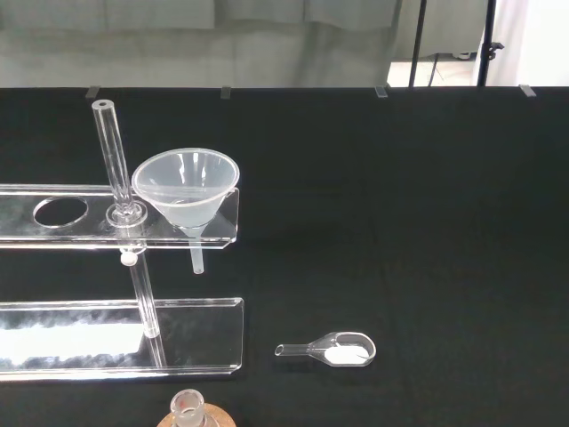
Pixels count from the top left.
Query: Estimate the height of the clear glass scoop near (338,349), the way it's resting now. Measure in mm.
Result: 18 millimeters.
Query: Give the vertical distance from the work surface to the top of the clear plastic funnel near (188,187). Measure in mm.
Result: 216 millimeters.
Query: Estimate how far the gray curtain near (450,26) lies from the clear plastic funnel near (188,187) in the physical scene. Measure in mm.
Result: 1472 millimeters.
